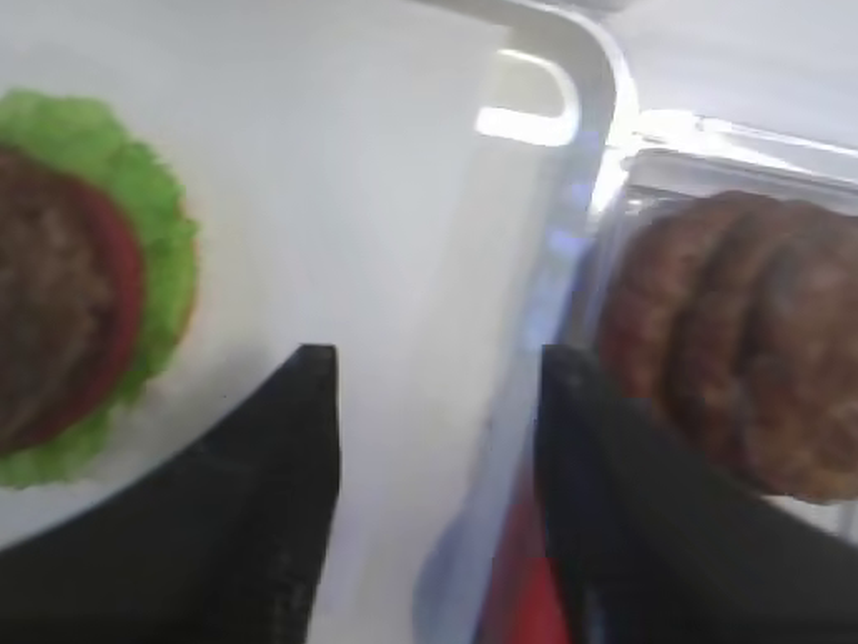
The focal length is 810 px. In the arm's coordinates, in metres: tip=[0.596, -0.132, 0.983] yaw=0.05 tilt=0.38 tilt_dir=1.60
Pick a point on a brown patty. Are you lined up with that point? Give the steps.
Brown patty: pixel (9, 293)
Where the gripper would land: (434, 313)
Offset right in the image ≈ -0.116 m
Offset up in the image ≈ 0.009 m
Image right, in the arm's axes = (cos(yaw), sin(yaw)) = (cos(0.05), sin(0.05)) = (0.999, 0.050)
Image up, in the arm's axes = (-sin(yaw), cos(yaw)) = (-0.050, 0.999)
Move = offset right × image right + offset up × image up = -0.116 × (0.999, 0.050) + 0.009 × (-0.050, 0.999) = (-0.116, 0.003) m
Goal = tip + move = (0.596, -0.132) + (-0.116, 0.003) = (0.480, -0.129) m
Distance to move = √((-0.116)² + 0.003²) = 0.116 m
Lined up (within 0.02 m)? 0.116 ≥ 0.02, so no
